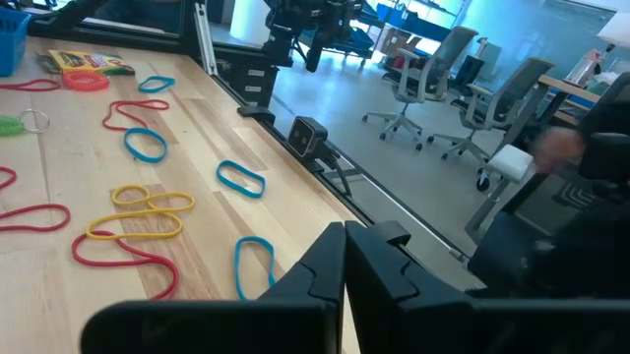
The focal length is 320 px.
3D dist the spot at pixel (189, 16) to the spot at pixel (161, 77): 203 millimeters
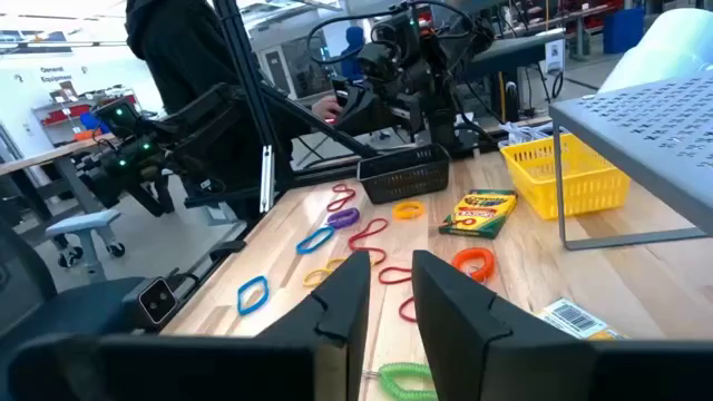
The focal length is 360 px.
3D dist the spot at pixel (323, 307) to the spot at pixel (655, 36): 623 millimeters
